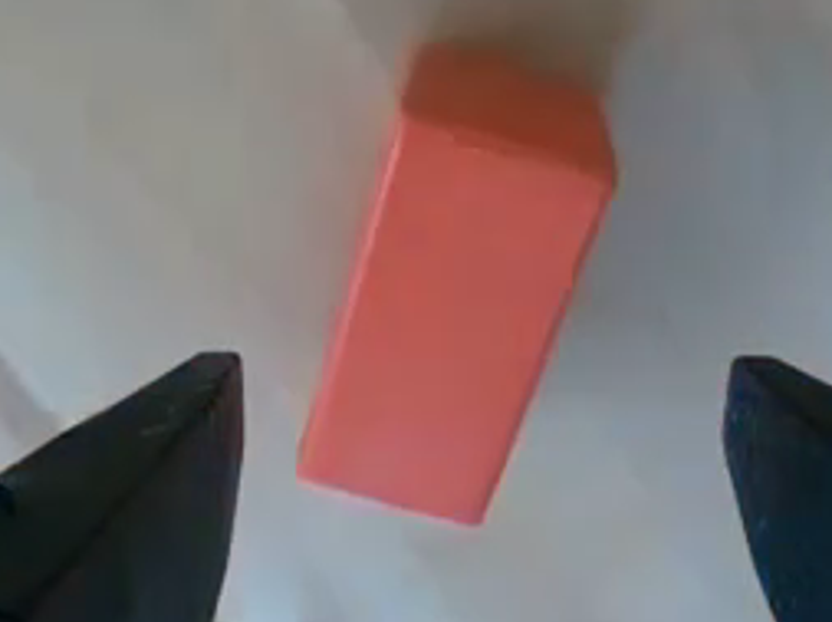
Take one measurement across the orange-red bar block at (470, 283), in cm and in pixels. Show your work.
Actual size ≈ 2.8 cm
Edges: (358, 251), (563, 311)
Size in the image = √((563 - 358)² + (311 - 251)²) = 214 px
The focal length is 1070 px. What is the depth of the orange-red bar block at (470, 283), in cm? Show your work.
Distance = focal length · actual size / size in the image = 1070 · 2.8 / 214 = 14.0 cm
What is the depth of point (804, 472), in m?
0.09
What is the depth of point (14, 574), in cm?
6.2
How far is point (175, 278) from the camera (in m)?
0.18
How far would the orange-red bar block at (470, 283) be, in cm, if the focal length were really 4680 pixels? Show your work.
Distance = focal length · actual size / size in the image = 4680 · 2.8 / 214 = 61.2 cm
